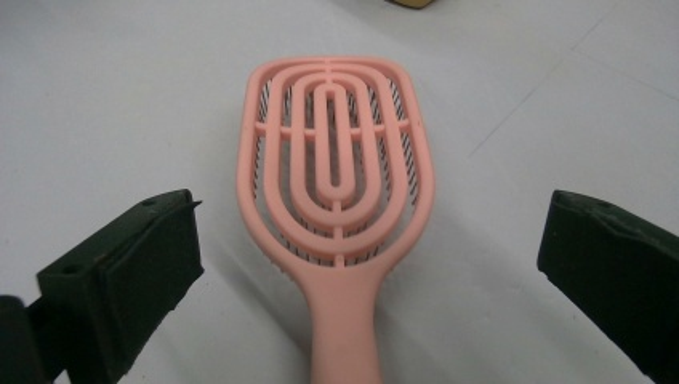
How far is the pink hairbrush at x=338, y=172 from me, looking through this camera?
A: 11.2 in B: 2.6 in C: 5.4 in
C
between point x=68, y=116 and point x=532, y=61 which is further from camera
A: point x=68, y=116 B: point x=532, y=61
B
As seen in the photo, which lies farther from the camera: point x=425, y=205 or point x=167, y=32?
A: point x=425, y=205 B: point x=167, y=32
B
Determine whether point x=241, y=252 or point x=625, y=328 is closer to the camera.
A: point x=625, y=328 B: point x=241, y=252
A
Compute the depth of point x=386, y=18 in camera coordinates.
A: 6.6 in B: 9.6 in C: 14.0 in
B
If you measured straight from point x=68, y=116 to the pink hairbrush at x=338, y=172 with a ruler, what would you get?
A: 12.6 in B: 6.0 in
B
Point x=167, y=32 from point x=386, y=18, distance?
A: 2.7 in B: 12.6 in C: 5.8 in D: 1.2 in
C
